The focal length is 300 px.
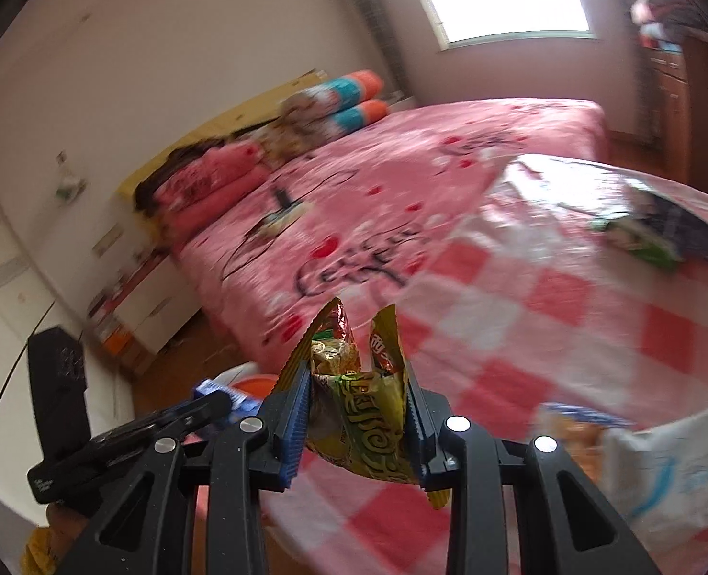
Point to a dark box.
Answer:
(687, 227)

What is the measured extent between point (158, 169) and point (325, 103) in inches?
43.07

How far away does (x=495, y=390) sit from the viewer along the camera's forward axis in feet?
0.606

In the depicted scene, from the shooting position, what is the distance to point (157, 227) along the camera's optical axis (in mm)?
1560

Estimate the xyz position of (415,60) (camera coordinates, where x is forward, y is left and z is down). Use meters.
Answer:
(2.209, -0.583, -2.229)

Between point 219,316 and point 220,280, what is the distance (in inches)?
4.34

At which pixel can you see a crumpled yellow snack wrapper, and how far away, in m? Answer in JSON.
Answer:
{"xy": [357, 419], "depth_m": 0.092}

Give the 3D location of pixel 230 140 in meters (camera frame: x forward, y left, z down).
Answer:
(1.732, 0.853, -1.014)

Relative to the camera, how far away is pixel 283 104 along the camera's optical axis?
1791mm

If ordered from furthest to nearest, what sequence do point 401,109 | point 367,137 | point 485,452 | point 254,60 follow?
point 401,109 → point 254,60 → point 367,137 → point 485,452

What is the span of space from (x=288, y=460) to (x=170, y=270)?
1.789m

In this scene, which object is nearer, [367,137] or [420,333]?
[420,333]

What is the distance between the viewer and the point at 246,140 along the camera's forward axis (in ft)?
4.972

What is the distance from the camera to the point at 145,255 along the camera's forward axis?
169.2cm

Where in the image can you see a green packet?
(644,246)

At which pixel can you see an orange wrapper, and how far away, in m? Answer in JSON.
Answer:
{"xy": [572, 433], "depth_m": 0.126}

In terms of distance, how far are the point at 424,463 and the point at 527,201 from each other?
0.359m

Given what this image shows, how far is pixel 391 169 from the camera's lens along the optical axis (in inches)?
35.16

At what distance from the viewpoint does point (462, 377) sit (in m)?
0.204

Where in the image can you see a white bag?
[682,462]

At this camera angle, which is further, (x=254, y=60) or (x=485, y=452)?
(x=254, y=60)

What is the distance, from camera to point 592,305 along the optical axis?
18.8 centimetres
